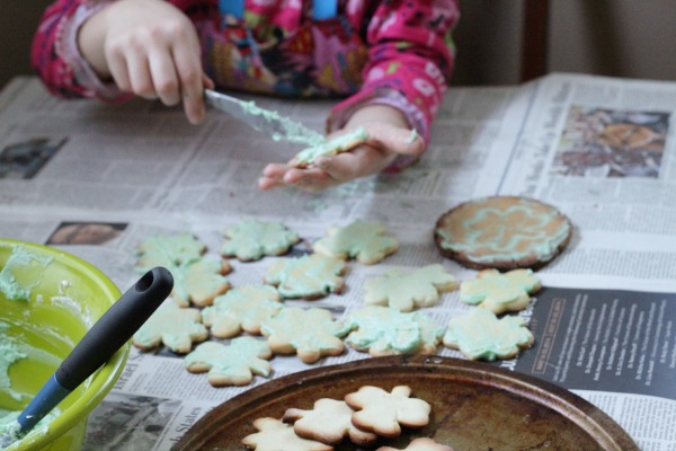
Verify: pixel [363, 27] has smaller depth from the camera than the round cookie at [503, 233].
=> no
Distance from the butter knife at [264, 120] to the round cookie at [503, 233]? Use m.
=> 0.21 m
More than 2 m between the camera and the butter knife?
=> no
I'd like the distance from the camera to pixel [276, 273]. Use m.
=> 1.17 m
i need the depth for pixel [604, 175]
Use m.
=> 1.25 m
